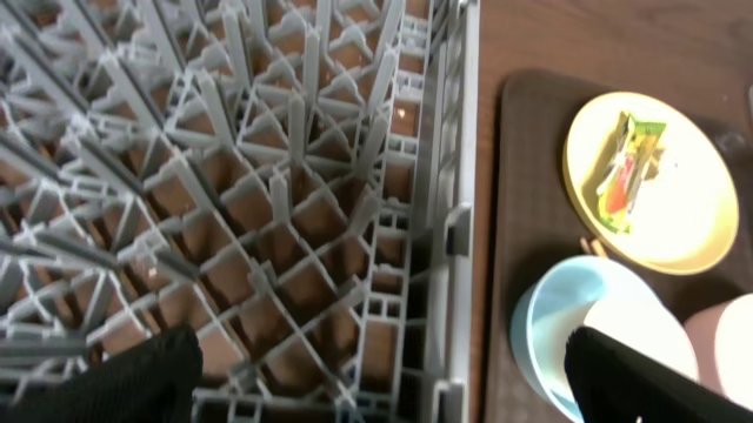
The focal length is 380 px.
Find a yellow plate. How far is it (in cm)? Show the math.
Pixel: (678, 241)
Opposite edges: (579, 113), (722, 256)
Size in pixels = √((722 - 579)² + (256 - 113)²) = 202 px
Physical size ≈ 18.2 cm
Depth = focal length × physical size / size in pixels = 380 × 18.2 / 202 = 34.2 cm
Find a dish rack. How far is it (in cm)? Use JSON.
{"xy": [239, 133], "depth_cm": 30.1}
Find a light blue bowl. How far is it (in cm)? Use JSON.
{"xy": [586, 277], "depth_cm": 29.8}
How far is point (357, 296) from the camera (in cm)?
27.0
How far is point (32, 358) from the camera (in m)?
0.221
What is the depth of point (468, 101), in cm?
24.8
